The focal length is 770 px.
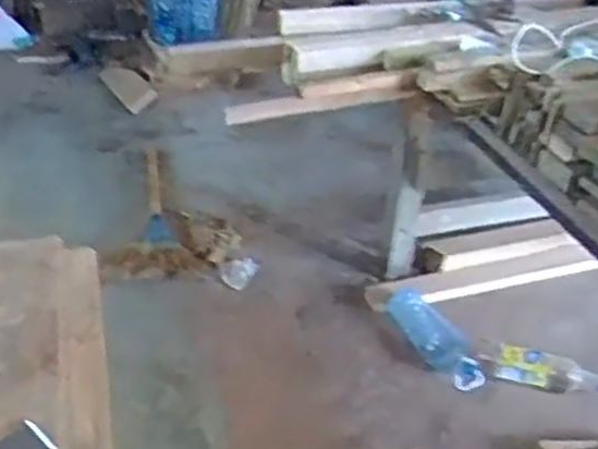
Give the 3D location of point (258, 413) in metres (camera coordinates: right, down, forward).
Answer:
(-0.092, 0.427, 1.694)

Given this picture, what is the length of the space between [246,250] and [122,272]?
0.386 m

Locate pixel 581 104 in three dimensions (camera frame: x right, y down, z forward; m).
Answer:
(0.439, -0.184, 1.260)

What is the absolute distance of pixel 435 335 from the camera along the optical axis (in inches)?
74.96

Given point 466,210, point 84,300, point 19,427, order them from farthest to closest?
point 466,210 → point 84,300 → point 19,427

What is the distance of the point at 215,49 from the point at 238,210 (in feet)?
4.175

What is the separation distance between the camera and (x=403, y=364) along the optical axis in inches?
73.54

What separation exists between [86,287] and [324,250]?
164.5 centimetres

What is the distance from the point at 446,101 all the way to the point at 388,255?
776mm

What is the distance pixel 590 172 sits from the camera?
1.160 metres

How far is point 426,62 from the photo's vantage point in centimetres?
143.0

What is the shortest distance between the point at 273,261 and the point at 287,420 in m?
0.636

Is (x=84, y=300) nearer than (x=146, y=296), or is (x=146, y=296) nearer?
(x=84, y=300)

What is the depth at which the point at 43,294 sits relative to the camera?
0.668 meters

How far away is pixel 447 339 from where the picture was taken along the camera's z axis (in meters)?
1.894

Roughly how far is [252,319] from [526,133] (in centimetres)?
89.3

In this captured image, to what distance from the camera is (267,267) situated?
220.3 cm

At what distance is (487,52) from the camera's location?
4.787 feet

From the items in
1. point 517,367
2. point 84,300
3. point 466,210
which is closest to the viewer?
point 84,300

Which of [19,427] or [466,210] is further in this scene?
[466,210]

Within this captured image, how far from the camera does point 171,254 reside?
210.0cm

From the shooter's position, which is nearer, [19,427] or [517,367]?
[19,427]

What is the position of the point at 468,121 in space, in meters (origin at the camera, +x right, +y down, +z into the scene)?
(0.305, -0.183, 1.442)
